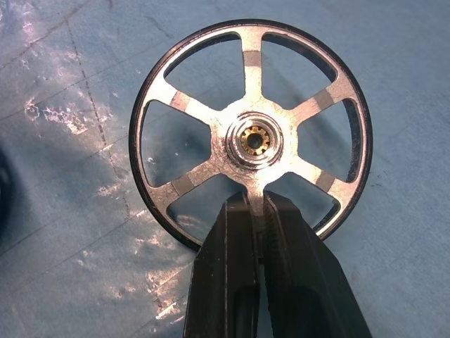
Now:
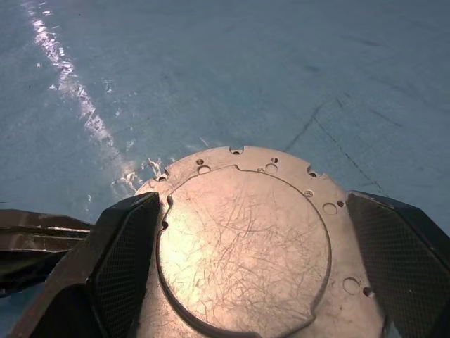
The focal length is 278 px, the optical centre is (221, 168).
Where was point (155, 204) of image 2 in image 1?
on the gripper
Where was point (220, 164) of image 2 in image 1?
out of view
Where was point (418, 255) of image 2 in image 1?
on the gripper
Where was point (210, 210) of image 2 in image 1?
out of view
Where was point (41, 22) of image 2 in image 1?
out of view
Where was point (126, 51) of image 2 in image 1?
out of view
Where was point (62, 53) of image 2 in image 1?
out of view
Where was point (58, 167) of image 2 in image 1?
out of view
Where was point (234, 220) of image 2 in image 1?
out of view
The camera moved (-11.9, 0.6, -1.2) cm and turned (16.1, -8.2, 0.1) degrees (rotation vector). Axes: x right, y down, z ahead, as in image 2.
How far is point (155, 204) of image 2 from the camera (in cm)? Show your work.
Same point in image 1: it moves with the camera, so can't triangulate
Estimated depth: about 10.0 cm
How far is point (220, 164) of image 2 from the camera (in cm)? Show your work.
Same point in image 1: out of view, so can't triangulate
Estimated depth: about 11.6 cm
